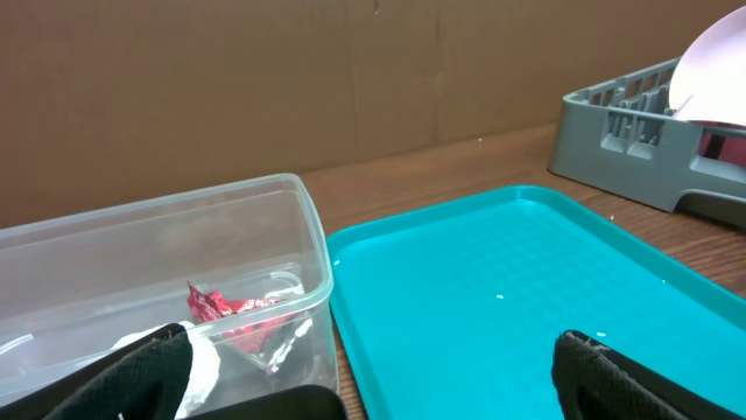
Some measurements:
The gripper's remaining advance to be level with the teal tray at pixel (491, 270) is 9 in.
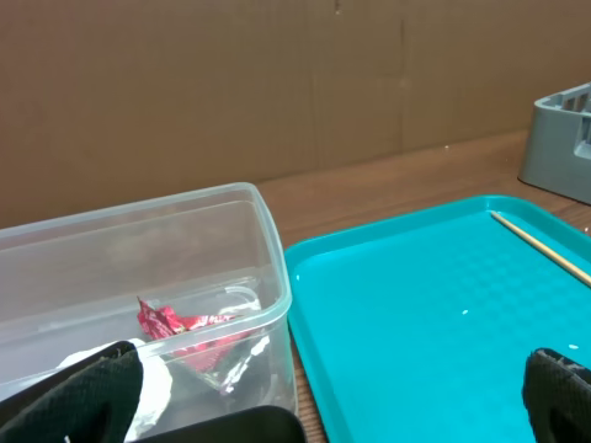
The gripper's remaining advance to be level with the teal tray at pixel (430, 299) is 9 in.
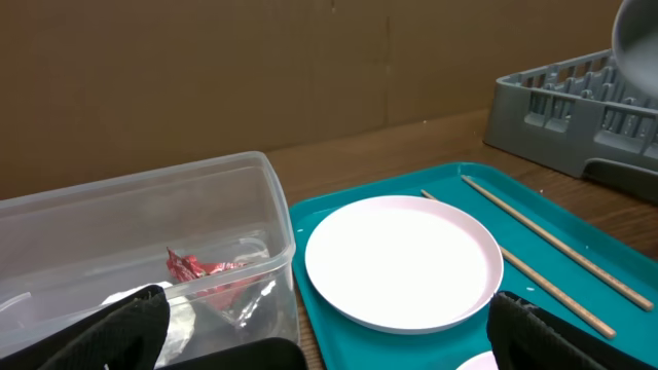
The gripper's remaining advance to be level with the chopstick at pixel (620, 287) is 6 in.
